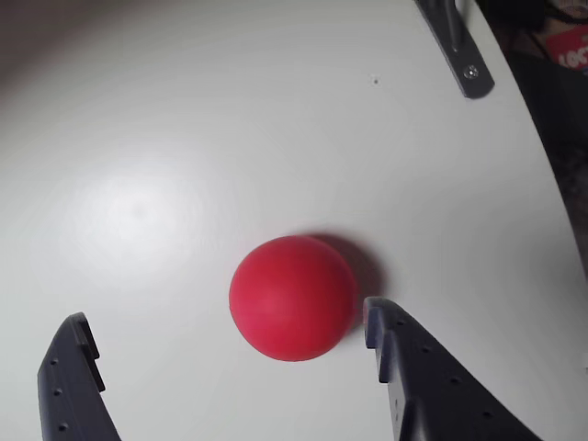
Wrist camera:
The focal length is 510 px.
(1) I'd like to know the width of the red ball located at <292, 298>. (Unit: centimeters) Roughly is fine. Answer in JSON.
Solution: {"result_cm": 6}
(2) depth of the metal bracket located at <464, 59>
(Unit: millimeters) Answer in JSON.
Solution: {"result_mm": 244}
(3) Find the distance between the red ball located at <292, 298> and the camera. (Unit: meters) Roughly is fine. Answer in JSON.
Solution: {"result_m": 0.21}
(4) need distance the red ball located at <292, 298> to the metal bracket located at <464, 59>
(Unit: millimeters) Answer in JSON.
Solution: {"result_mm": 149}
